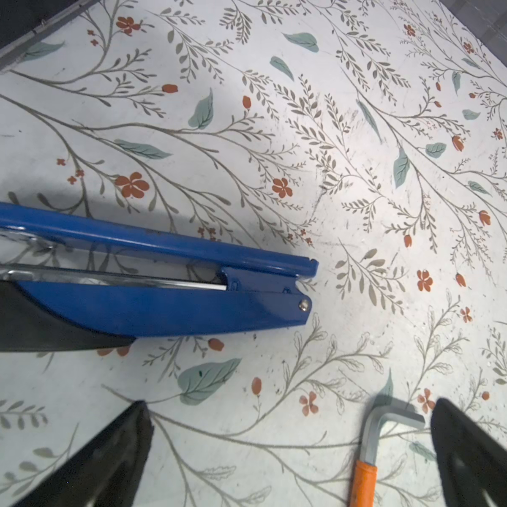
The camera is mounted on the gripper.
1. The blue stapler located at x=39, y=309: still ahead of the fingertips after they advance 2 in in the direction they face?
no
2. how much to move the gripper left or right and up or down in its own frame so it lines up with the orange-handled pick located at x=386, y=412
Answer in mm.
It's 61 mm right and 74 mm down.
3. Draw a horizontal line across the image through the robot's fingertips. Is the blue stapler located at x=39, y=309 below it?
No.
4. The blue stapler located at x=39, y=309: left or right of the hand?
Left.
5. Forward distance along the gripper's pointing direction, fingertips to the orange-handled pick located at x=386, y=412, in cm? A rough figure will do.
Looks like 5 cm.
